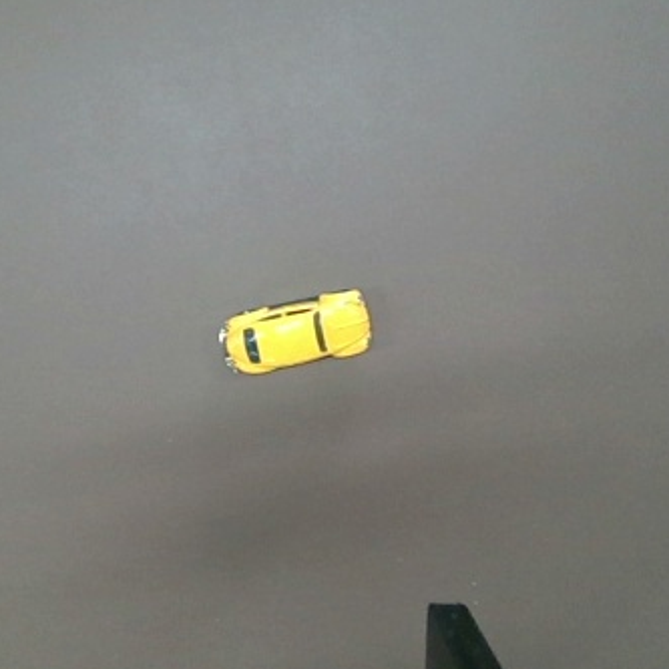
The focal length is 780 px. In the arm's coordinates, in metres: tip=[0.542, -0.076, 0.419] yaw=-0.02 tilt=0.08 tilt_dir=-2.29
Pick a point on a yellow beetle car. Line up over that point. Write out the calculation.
Yellow beetle car: at (298, 332)
Where the gripper would land: (261, 329)
Error right in the picture ≈ 0.026 m
Error up in the picture ≈ -0.002 m
Picture right, in the arm's axes = (cos(yaw), sin(yaw)) = (cos(-0.02), sin(-0.02)) = (1.000, -0.020)
Picture up, in the arm's axes = (-sin(yaw), cos(yaw)) = (0.020, 1.000)
Move = error right * picture right + error up * picture up = 0.026 * (1.000, -0.020) + (-0.002) * (0.020, 1.000) = (0.026, -0.003) m
Target = tip + move = (0.542, -0.076) + (0.026, -0.003) = (0.568, -0.079) m
Length of the move = sqrt(0.026^2 + (-0.003)^2) = 0.026 m
Lined up before moving (within 0.02 m)? 0.026 >= 0.02, so no
